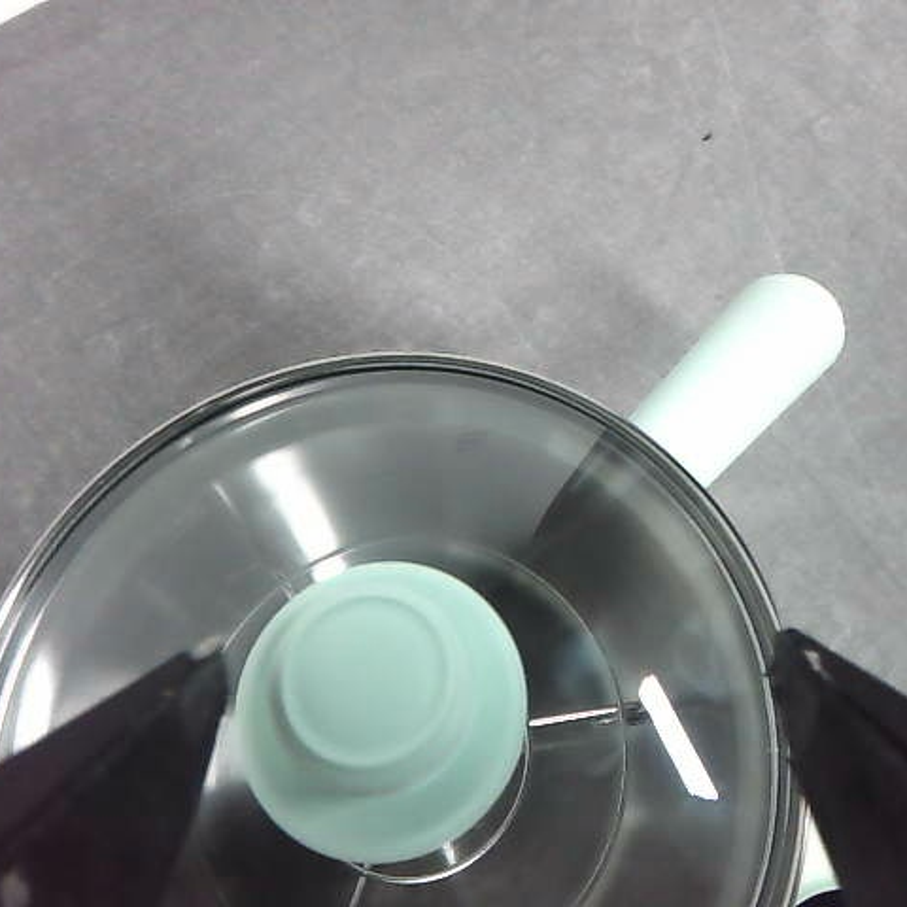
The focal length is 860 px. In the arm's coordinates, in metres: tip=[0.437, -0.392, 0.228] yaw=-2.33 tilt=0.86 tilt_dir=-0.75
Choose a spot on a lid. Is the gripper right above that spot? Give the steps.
Lid: pixel (469, 471)
Spot straight below the gripper: (510, 693)
Error right in the image ≈ -0.009 m
Error up in the image ≈ 0.056 m
Image right, in the arm's axes = (cos(yaw), sin(yaw)) = (cos(-2.33), sin(-2.33)) = (-0.688, -0.725)
Image up, in the arm's axes = (-sin(yaw), cos(yaw)) = (0.725, -0.688)
Move = error right * image right + error up * image up = -0.009 * (-0.688, -0.725) + 0.056 * (0.725, -0.688) = (0.047, -0.032) m
Goal = tip + move = (0.437, -0.392) + (0.047, -0.032) = (0.484, -0.424) m
Distance to move = sqrt(0.047^2 + (-0.032)^2) = 0.057 m
Lined up (within 0.02 m)? 0.057 >= 0.02, so no
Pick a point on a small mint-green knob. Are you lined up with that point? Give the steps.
Small mint-green knob: pixel (380, 700)
Spot straight below the gripper: (510, 693)
Error right in the image ≈ -0.018 m
Error up in the image ≈ -0.004 m
Image right, in the arm's axes = (cos(yaw), sin(yaw)) = (cos(-2.33), sin(-2.33)) = (-0.688, -0.725)
Image up, in the arm's axes = (-sin(yaw), cos(yaw)) = (0.725, -0.688)
Move = error right * image right + error up * image up = -0.018 * (-0.688, -0.725) + (-0.004) * (0.725, -0.688) = (0.009, 0.016) m
Goal = tip + move = (0.437, -0.392) + (0.009, 0.016) = (0.446, -0.376) m
Distance to move = sqrt(0.009^2 + 0.016^2) = 0.018 m
Lined up (within 0.02 m)? 0.018 < 0.02, so yes
